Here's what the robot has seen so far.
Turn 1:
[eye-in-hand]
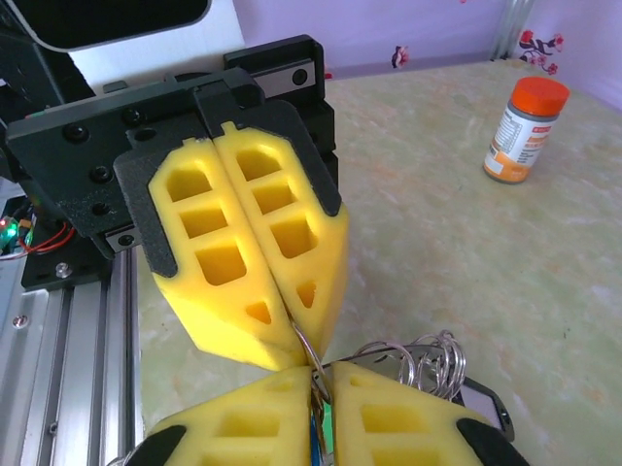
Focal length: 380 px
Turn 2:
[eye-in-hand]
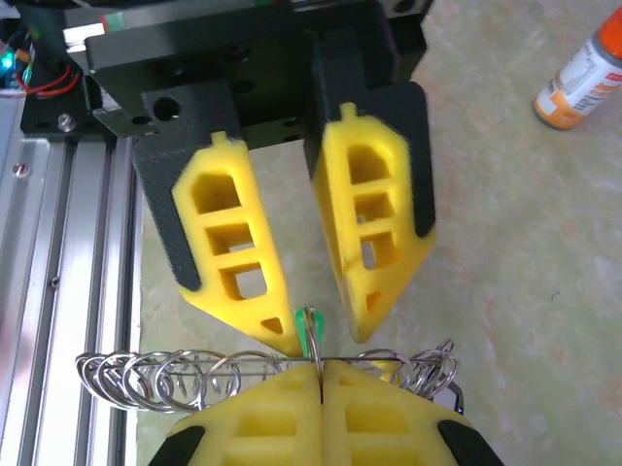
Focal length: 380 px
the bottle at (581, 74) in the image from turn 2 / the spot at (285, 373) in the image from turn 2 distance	420 mm
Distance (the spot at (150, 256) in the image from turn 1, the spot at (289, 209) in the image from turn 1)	36 mm
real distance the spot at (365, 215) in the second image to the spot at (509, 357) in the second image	241 mm
